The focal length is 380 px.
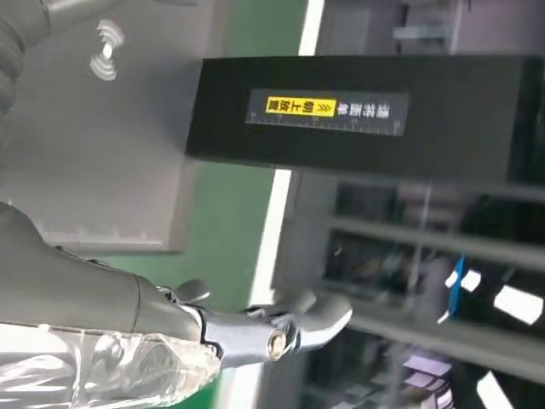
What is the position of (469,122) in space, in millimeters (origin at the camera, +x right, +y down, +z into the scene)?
(224, -94, 440)

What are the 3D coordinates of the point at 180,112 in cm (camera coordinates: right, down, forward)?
(-14.5, -14.3, 58.3)

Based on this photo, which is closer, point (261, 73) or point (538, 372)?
point (261, 73)

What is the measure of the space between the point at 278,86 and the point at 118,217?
288mm

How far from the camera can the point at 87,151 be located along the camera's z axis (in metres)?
0.444

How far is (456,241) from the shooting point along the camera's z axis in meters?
2.942

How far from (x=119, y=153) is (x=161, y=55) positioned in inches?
6.21

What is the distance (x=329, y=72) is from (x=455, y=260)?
2.806m

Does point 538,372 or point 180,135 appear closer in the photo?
point 180,135

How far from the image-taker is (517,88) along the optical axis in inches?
16.83

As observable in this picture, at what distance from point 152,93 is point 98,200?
0.173 metres

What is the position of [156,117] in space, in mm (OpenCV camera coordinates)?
(-170, -127, 540)

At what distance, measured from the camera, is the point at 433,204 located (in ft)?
10.126

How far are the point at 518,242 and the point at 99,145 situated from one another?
3042mm

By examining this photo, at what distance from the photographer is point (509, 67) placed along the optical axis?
17.02 inches

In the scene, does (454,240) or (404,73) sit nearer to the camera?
(404,73)

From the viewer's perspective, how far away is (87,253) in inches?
18.42

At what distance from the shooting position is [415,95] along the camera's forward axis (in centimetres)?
46.4

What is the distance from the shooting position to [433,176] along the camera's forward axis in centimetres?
44.7

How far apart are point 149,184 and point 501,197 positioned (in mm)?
3035

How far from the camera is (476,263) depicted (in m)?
2.861
